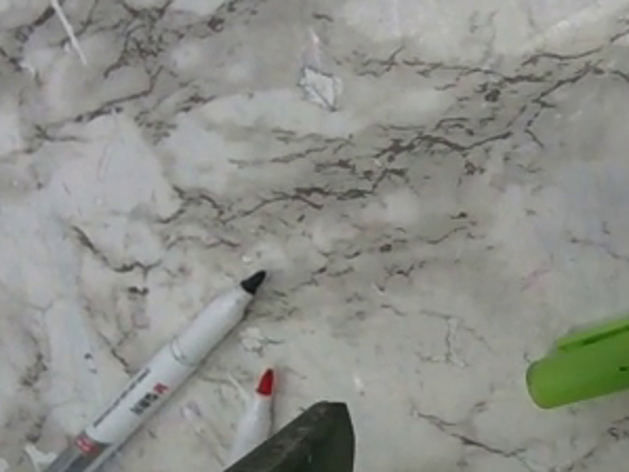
From where the picture was taken, the spot at (594, 466) is about 8 in away.
The spot at (112, 152) sits 10 in from the camera.
From where the picture was taken, the spot at (320, 361) is about 9 in away.
From the viewpoint of this photo, the spot at (137, 222) is 10 in away.
Depth-wise, of the spot at (7, 1) and the spot at (468, 125), the nearer is the spot at (468, 125).
